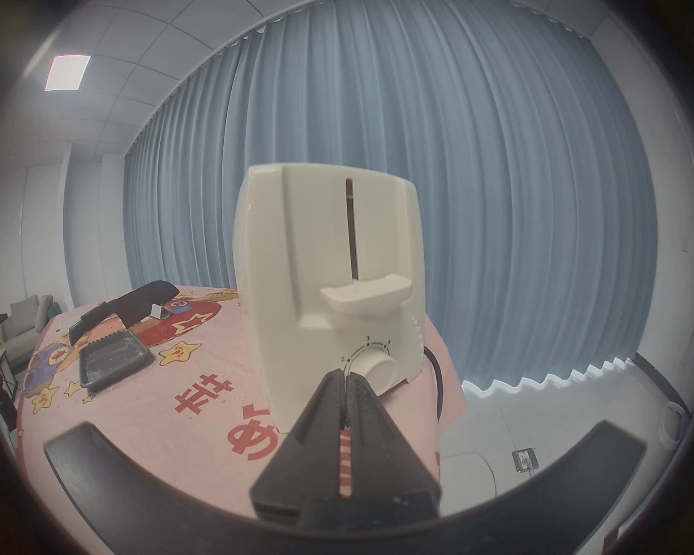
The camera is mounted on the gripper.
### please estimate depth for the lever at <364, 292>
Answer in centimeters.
8.9 cm, roughly.

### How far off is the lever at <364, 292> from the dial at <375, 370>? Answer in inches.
It's about 1.9 in.

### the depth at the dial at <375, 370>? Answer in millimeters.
It's about 100 mm away.

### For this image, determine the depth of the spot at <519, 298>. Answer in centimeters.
Maybe 69.5 cm.

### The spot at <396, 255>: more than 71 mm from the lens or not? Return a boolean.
true

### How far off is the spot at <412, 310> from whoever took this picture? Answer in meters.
Maybe 0.128 m.

